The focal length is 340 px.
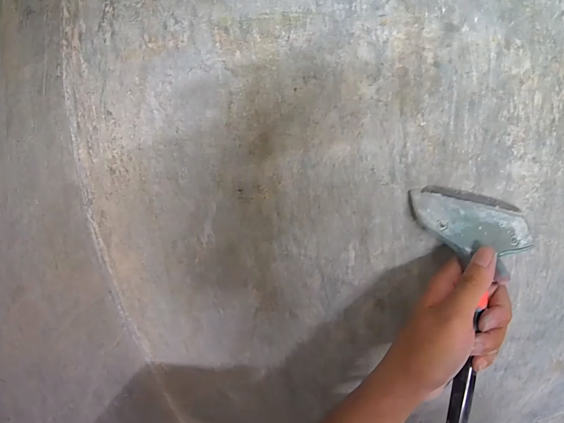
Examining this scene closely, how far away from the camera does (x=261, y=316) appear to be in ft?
1.138

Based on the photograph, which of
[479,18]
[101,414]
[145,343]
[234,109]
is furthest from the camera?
[145,343]

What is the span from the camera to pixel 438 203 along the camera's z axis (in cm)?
23.8

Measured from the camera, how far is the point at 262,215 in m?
0.292

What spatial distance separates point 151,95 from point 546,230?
367 millimetres

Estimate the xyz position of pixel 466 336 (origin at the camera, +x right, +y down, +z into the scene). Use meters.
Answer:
(0.118, 0.085, 0.190)

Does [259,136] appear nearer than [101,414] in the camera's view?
Yes

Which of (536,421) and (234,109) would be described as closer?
(234,109)

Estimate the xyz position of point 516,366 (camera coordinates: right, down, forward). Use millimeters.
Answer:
(276, 196, 312)

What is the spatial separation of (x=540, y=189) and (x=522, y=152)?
40mm

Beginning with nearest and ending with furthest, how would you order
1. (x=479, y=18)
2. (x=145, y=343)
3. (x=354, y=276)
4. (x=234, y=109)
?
1. (x=479, y=18)
2. (x=234, y=109)
3. (x=354, y=276)
4. (x=145, y=343)

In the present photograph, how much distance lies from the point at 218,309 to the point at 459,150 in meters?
0.283

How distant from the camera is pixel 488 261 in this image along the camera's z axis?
0.672 ft

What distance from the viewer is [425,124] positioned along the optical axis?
0.226 metres

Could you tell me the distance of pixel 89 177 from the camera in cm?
32.0

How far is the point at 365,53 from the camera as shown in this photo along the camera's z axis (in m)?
0.215

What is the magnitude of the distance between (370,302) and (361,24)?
241mm

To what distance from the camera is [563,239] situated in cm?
23.4

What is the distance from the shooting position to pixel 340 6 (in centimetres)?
20.4

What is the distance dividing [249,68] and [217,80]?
0.027 meters

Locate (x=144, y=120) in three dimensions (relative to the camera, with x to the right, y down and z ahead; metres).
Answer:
(-0.125, -0.078, 0.279)

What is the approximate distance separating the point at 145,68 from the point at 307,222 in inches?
7.64
